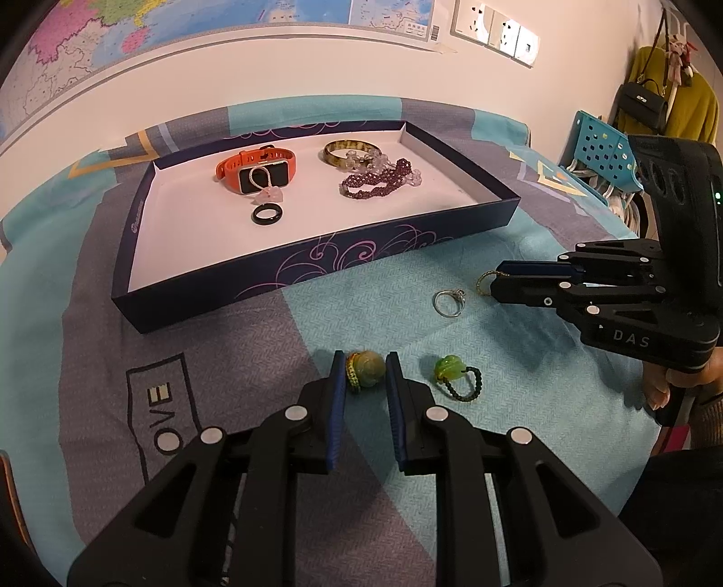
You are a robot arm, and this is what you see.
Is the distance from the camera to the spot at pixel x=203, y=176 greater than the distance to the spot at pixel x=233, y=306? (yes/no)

Yes

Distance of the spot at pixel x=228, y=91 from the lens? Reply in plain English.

The spot at pixel x=228, y=91 lies at roughly 0.252 metres from the camera.

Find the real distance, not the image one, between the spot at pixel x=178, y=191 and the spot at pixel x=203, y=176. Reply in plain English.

From the spot at pixel x=178, y=191 to the spot at pixel x=203, y=176 it is 0.030 metres.

